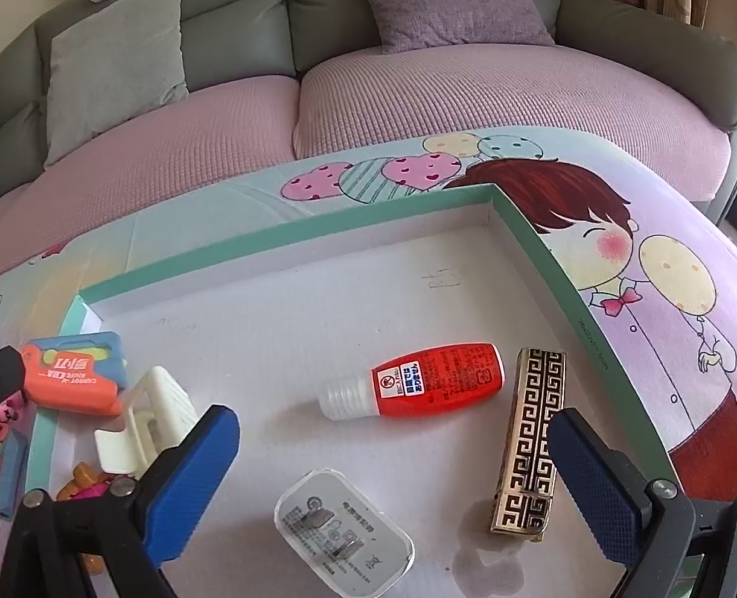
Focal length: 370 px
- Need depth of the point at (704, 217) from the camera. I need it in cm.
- 20.9 centimeters
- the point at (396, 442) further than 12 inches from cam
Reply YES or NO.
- NO
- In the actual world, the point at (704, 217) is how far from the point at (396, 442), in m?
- 0.303 meters
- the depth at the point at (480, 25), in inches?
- 23.2 inches
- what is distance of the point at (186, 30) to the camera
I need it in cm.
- 63.3 centimeters
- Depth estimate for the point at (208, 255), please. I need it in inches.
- 8.1 inches
